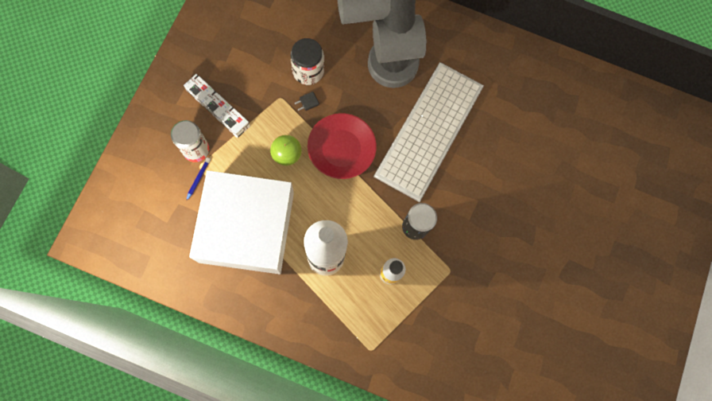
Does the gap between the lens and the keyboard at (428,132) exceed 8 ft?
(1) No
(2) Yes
1
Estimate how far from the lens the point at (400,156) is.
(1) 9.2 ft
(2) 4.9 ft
2
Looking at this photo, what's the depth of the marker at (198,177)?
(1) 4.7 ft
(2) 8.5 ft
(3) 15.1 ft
1
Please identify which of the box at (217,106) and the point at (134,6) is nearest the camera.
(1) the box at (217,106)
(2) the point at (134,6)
1
